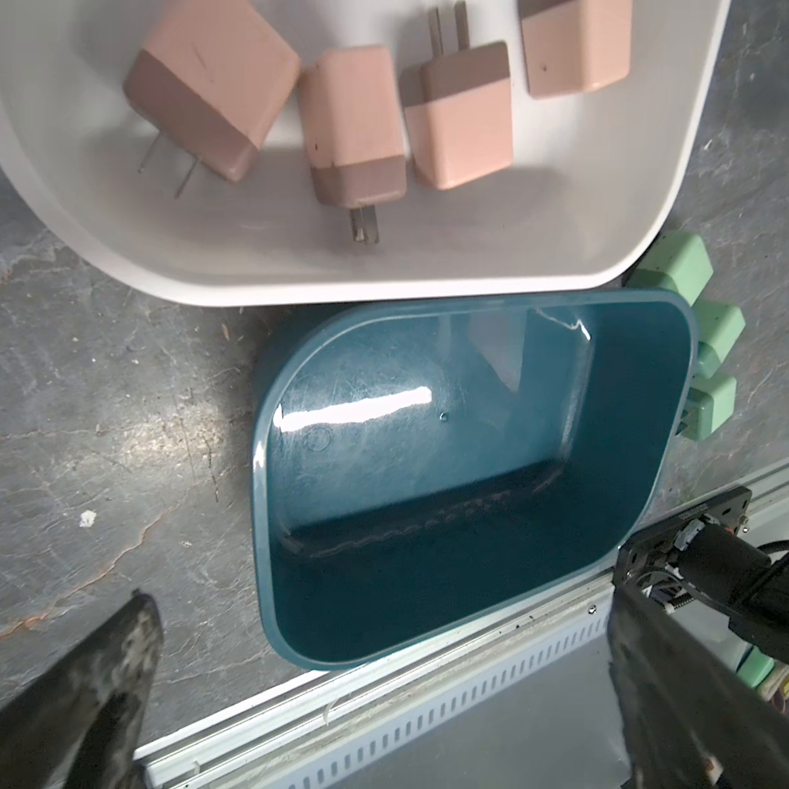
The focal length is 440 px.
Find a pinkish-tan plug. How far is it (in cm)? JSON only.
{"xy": [577, 34], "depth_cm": 18.6}
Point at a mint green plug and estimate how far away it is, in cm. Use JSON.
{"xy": [722, 321], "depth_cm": 29.2}
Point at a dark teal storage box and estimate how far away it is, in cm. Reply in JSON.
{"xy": [463, 429], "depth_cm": 27.4}
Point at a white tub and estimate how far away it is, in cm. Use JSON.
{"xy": [555, 223], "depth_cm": 23.5}
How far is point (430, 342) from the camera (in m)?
0.242
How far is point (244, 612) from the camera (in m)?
0.254
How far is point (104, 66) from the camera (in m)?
0.150
